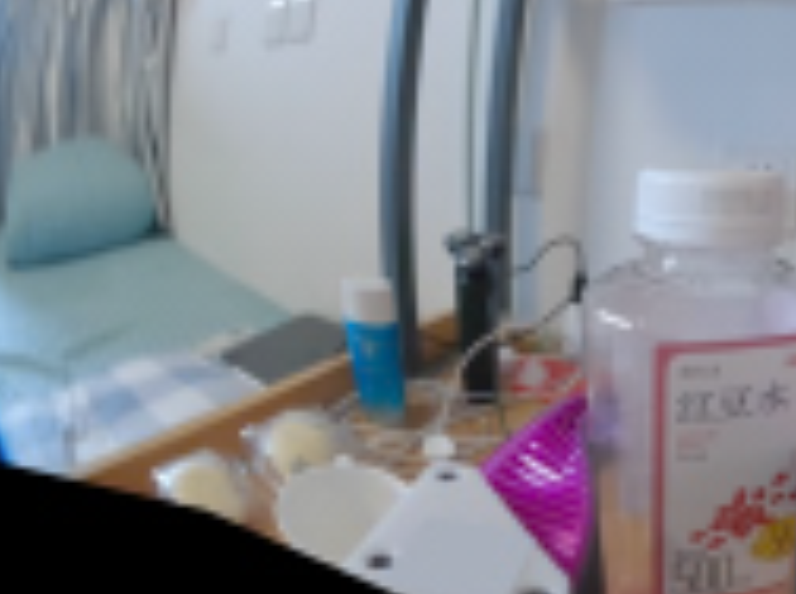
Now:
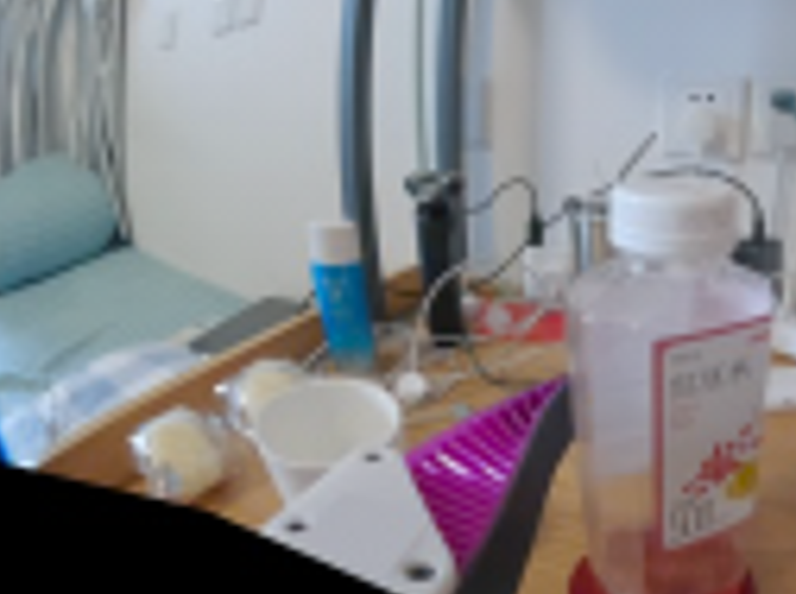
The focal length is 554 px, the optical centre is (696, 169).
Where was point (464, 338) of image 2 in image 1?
[498, 395]
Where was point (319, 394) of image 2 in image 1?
[343, 475]
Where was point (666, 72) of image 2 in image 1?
[724, 139]
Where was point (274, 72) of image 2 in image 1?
[324, 93]
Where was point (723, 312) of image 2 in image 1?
moved
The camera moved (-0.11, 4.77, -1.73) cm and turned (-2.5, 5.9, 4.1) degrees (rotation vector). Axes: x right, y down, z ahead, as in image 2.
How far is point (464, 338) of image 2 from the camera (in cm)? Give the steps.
Match in image 1: (498, 395)
Lens distortion: too large to triangulate
Depth by eye ≈ 44.1 cm
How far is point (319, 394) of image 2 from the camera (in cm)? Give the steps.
Match in image 1: (343, 475)
Lens distortion: too large to triangulate
Depth by eye ≈ 20.4 cm
